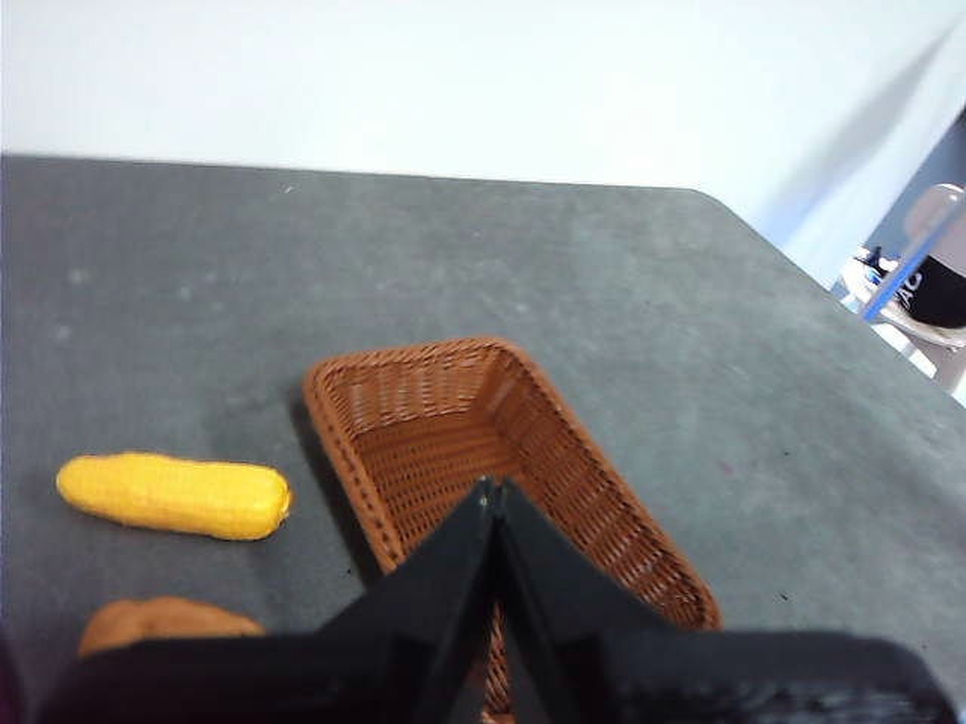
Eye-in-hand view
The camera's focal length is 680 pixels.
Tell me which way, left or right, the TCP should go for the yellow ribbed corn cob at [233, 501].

left

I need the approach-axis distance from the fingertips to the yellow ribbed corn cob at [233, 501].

approx. 25.1 cm

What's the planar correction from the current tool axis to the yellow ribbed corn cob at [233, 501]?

left by 16.0 cm / down by 15.6 cm

